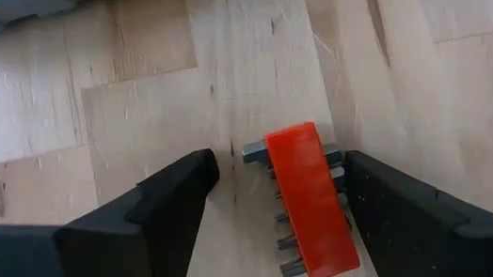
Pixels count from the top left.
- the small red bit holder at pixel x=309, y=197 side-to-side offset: 0.009 m to the right
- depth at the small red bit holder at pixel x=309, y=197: 0.090 m
